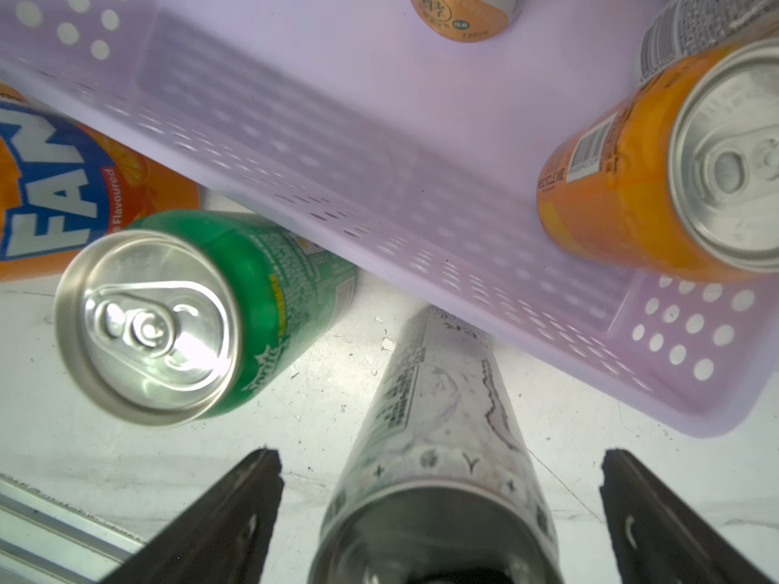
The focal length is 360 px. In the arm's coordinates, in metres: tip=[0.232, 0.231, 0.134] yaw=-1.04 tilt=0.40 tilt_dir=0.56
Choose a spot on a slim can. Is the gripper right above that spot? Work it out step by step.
Slim can: at (195, 300)
Spot straight below the gripper: (443, 469)
Gap right in the image ≈ -0.072 m
Gap up in the image ≈ 0.041 m
Image right, in the arm's axes = (cos(yaw), sin(yaw)) = (cos(-1.04), sin(-1.04)) = (0.506, -0.862)
Image up, in the arm's axes = (-sin(yaw), cos(yaw)) = (0.862, 0.506)
Move = gap right × image right + gap up × image up = -0.072 × (0.506, -0.862) + 0.041 × (0.862, 0.506) = (-0.001, 0.083) m
Target = tip + move = (0.232, 0.231) + (-0.001, 0.083) = (0.231, 0.314) m
Length of the move = √((-0.001)² + 0.083²) = 0.083 m
Lined up (within 0.02 m)? 0.083 ≥ 0.02, so no
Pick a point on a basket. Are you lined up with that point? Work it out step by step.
Basket: at (262, 65)
Spot straight below the gripper: (443, 469)
Gap right in the image ≈ -0.105 m
Gap up in the image ≈ 0.150 m
Image right, in the arm's axes = (cos(yaw), sin(yaw)) = (cos(-1.04), sin(-1.04)) = (0.506, -0.862)
Image up, in the arm's axes = (-sin(yaw), cos(yaw)) = (0.862, 0.506)
Move = gap right × image right + gap up × image up = -0.105 × (0.506, -0.862) + 0.150 × (0.862, 0.506) = (0.076, 0.166) m
Target = tip + move = (0.232, 0.231) + (0.076, 0.166) = (0.308, 0.397) m
Length of the move = √(0.076² + 0.166²) = 0.183 m
Lined up (within 0.02 m)? 0.183 ≥ 0.02, so no
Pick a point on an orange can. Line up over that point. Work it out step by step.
Orange can: at (717, 180)
Spot straight below the gripper: (443, 469)
Gap right in the image ≈ 0.070 m
Gap up in the image ≈ 0.072 m
Image right, in the arm's axes = (cos(yaw), sin(yaw)) = (cos(-1.04), sin(-1.04)) = (0.506, -0.862)
Image up, in the arm's axes = (-sin(yaw), cos(yaw)) = (0.862, 0.506)
Move = gap right × image right + gap up × image up = 0.070 × (0.506, -0.862) + 0.072 × (0.862, 0.506) = (0.097, -0.024) m
Target = tip + move = (0.232, 0.231) + (0.097, -0.024) = (0.329, 0.207) m
Length of the move = √(0.097² + (-0.024)²) = 0.100 m
Lined up to begin with (within 0.02 m)? 0.100 ≥ 0.02, so no
